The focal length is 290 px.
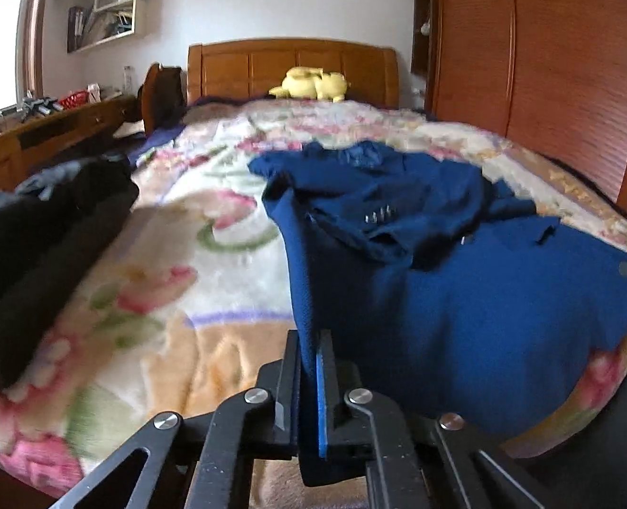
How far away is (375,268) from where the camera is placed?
0.247 meters

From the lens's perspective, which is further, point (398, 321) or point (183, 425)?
point (398, 321)

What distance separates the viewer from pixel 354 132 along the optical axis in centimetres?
96.8

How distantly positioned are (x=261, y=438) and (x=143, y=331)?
176 millimetres

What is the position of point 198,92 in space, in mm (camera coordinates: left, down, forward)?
(715, -1030, 1544)

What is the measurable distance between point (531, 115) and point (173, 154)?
1.362m

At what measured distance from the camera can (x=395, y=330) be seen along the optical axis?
0.190 m

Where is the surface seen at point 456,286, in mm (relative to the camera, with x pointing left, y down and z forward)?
(-128, 28, 238)

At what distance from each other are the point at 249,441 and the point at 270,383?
2.5cm

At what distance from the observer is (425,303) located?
0.714 feet

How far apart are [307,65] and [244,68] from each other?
0.404 metres

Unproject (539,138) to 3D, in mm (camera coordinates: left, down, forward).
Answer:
(-939, -493, 873)

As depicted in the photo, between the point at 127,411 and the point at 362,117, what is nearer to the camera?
the point at 127,411

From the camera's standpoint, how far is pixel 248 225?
1.164ft

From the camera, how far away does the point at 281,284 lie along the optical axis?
0.839ft

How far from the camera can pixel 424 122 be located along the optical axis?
1.276 m

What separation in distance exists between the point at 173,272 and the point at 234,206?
0.541ft

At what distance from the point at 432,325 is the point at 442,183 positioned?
320 mm

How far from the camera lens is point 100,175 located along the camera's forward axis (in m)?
0.295

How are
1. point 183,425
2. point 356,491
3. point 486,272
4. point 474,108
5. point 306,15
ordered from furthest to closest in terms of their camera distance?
point 306,15
point 474,108
point 486,272
point 356,491
point 183,425

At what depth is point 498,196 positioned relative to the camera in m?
0.449

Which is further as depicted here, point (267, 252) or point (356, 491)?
point (267, 252)

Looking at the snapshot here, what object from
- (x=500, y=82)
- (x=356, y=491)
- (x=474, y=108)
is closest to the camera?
(x=356, y=491)
